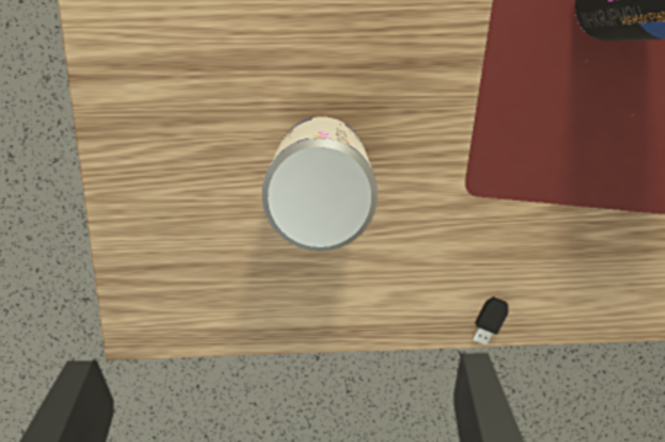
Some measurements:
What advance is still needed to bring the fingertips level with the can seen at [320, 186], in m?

Looking down the gripper's axis, the fingertips are behind the can seen at [320, 186] by 0.200 m.

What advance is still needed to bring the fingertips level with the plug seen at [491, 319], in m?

Looking down the gripper's axis, the fingertips are behind the plug seen at [491, 319] by 0.249 m.

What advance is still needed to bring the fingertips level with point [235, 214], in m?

Looking down the gripper's axis, the fingertips are behind point [235, 214] by 0.291 m.

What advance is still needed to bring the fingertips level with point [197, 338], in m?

Looking down the gripper's axis, the fingertips are behind point [197, 338] by 0.248 m.

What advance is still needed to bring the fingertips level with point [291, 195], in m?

Looking down the gripper's axis, the fingertips are behind point [291, 195] by 0.198 m.

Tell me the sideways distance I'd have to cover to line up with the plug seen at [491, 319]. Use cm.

The lateral shift required before the jaws line up with the plug seen at [491, 319] is 13.5 cm to the right.

